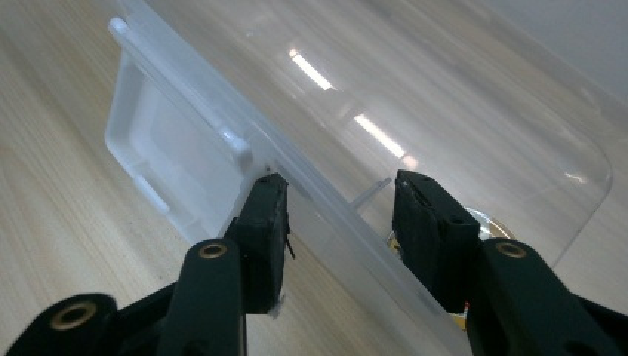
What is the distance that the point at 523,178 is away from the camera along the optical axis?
19.3 centimetres

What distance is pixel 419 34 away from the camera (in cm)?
22.7

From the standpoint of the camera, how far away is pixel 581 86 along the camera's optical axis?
217mm

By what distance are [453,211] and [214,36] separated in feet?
0.673

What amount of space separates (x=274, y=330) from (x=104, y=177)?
0.422 feet

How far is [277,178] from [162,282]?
0.363 feet

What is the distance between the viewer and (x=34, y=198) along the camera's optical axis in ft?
0.584

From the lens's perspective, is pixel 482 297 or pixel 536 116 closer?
pixel 482 297

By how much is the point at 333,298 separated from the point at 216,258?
4.46 inches

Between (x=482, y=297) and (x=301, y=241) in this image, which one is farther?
(x=301, y=241)

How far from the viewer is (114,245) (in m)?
0.171

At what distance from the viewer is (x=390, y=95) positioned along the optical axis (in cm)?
20.9

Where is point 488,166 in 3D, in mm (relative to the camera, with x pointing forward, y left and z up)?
(194, -106, 7)

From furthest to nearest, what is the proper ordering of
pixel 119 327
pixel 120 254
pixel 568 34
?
1. pixel 568 34
2. pixel 120 254
3. pixel 119 327

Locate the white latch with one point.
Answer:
[174,159]

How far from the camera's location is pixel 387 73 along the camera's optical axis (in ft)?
0.705

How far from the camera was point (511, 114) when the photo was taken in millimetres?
207

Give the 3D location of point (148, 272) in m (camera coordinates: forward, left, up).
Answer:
(0.167, 0.086, -0.049)
